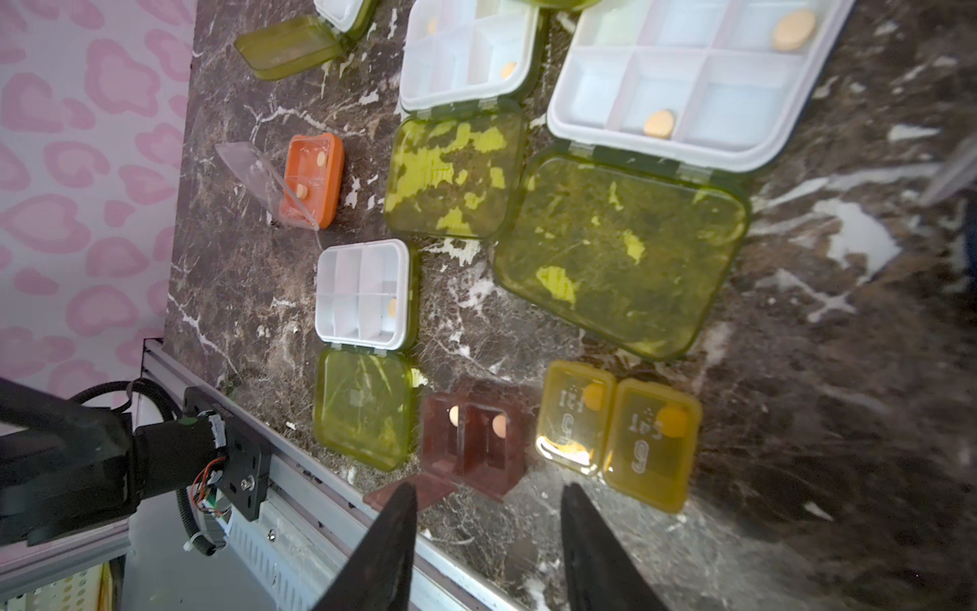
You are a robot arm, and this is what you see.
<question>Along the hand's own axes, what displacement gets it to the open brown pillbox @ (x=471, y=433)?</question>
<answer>left 0.8 cm, down 4.6 cm and forward 6.9 cm</answer>
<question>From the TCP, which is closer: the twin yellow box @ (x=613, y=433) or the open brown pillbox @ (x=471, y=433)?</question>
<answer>twin yellow box</answer>
